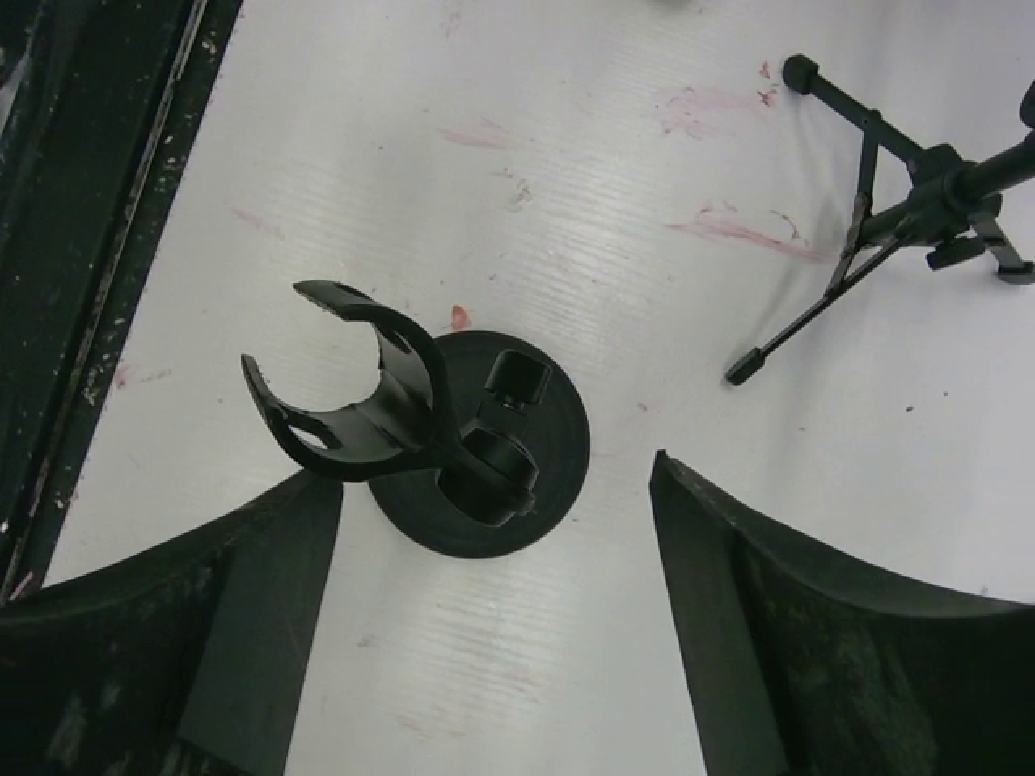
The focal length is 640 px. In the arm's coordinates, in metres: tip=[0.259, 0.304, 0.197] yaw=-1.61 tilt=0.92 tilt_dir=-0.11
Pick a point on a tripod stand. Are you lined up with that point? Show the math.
Tripod stand: at (908, 212)
Where the gripper would land if lowered straight down: (496, 475)
Offset right in the image ≈ 0.194 m
Offset up in the image ≈ 0.106 m
Image right, in the arm's axes = (cos(yaw), sin(yaw)) = (cos(-1.61), sin(-1.61)) = (-0.039, -0.999)
Image up, in the arm's axes = (-sin(yaw), cos(yaw)) = (0.999, -0.039)
Move = offset right × image right + offset up × image up = 0.194 × (-0.039, -0.999) + 0.106 × (0.999, -0.039) = (0.098, -0.198) m
Target = tip + move = (0.259, 0.304) + (0.098, -0.198) = (0.357, 0.106) m
Distance to move = √(0.098² + (-0.198)²) = 0.221 m
Lined up (within 0.02 m)? 0.221 ≥ 0.02, so no
